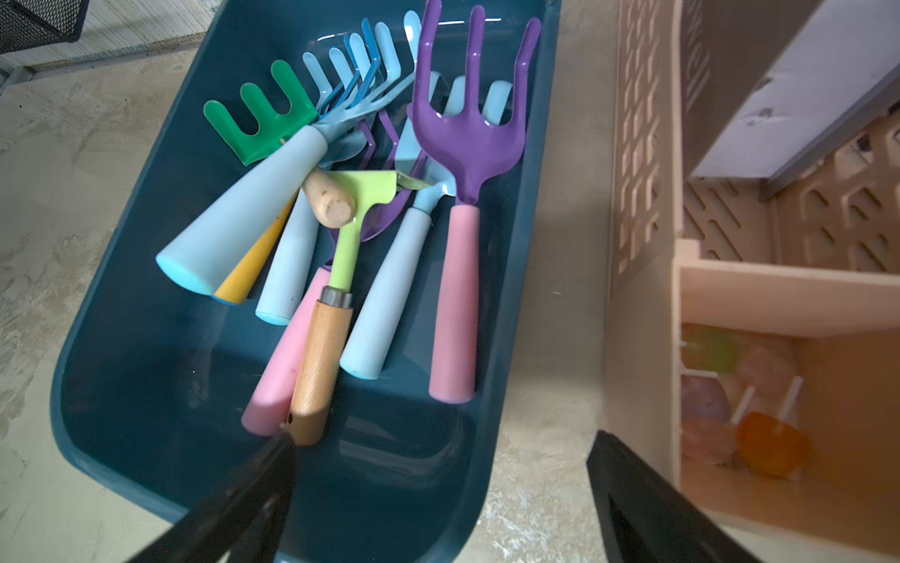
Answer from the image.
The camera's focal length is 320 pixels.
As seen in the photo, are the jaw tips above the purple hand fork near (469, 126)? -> No.
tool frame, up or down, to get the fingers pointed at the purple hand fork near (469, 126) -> It's up.
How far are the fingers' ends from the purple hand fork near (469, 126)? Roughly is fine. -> Distance is 18 cm.
